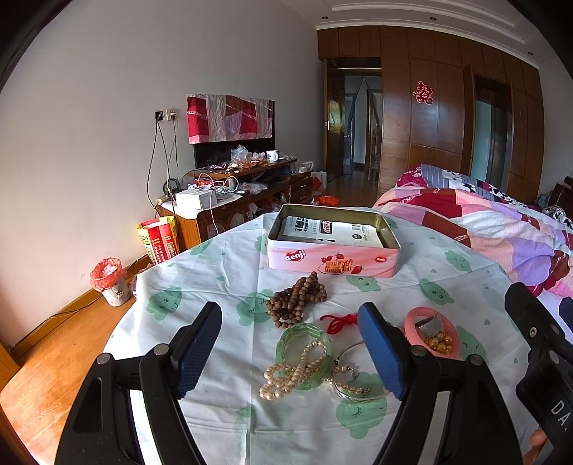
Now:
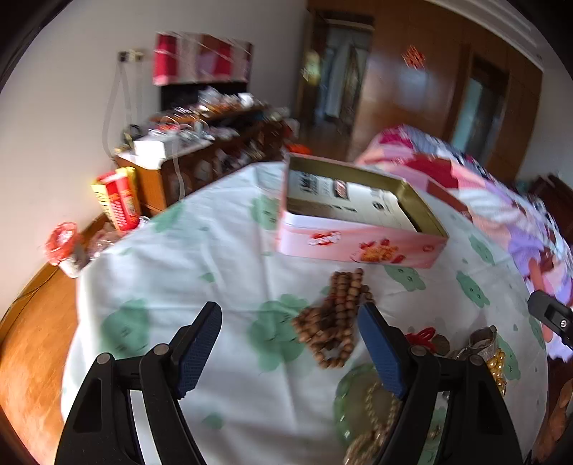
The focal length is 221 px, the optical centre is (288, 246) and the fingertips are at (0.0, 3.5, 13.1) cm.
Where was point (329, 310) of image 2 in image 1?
[286, 294]
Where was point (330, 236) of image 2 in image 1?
[298, 254]
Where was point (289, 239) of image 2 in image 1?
[273, 257]
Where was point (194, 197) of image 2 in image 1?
[219, 236]
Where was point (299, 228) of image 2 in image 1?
[277, 249]
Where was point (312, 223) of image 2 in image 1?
[286, 245]
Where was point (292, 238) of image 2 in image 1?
[274, 256]
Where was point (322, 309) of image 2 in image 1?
[281, 293]
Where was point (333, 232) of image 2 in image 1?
[300, 250]
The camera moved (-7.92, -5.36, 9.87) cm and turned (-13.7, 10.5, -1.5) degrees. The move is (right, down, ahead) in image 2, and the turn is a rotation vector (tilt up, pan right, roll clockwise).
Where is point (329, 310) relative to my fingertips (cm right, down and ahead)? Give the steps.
Match in image 1: (286, 294)
Lens distortion: small
Without the rotation = (286, 294) rotated by (13.7, -10.5, 1.5) degrees = (245, 240)
Disparity in x = 245 − 329 = -84 px
Pixels from centre = 245 − 288 = -43 px
Depth = (focal length × move right − pixels from centre × move ahead) ÷ disparity = (221 × (-7.92) − (-43) × 9.87) ÷ (-84) = (-1750.32 − (-424.41)) ÷ (-84) = -1325.91 ÷ (-84) = 15.8 cm
Right of the camera ≈ 3.1 cm
Down from the camera ≈ 4.8 cm
Offset = (right, down, depth) − fingertips = (3.1, 4.8, 15.8) − (0.0, 3.5, 13.1) = (3.1, 1.3, 2.7) cm
Between the fingers? no
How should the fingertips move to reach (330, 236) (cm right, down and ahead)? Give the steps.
Match in image 1: (298, 254)
Lens distortion: small
Without the rotation = (298, 254) rotated by (13.7, -10.5, 1.5) degrees = (257, 200)
Disparity in x = 257 − 330 = -73 px
Pixels from centre = 257 − 288 = -31 px
Depth = (focal length × move right − pixels from centre × move ahead) ÷ disparity = (221 × (-7.92) − (-31) × 9.87) ÷ (-73) = (-1750.32 − (-305.97)) ÷ (-73) = -1444.35 ÷ (-73) = 19.8 cm
Right of the camera = (x − centre x) × depth ÷ focal length = (330 − 288) × 19.8 ÷ 221 = 3.8 cm
Down from the camera = (y − centre y) × depth ÷ focal length = (236 − 246) × 19.8 ÷ 221 = -0.9 cm
Offset = (right, down, depth) − fingertips = (3.8, -0.9, 19.8) − (0.0, 3.5, 13.1) = (3.8, -4.4, 6.7) cm
Between the fingers? no
